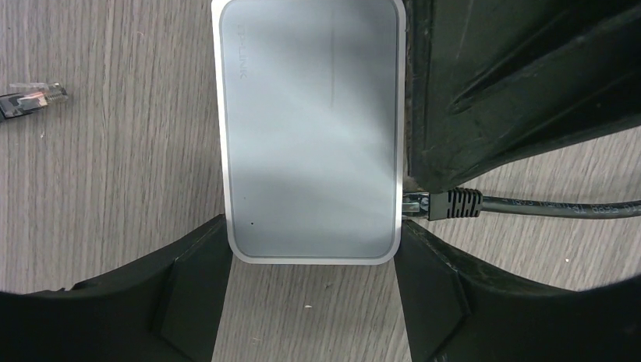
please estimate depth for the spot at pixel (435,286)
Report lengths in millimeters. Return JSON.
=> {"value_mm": 93}
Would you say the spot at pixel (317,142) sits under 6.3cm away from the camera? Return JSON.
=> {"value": false}
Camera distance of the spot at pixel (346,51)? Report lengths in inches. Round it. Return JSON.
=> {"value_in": 5}
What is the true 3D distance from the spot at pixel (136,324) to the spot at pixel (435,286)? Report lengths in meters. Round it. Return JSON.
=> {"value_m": 0.07}
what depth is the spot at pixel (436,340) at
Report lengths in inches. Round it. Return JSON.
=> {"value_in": 4}
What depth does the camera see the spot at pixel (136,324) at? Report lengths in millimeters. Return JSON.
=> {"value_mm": 69}
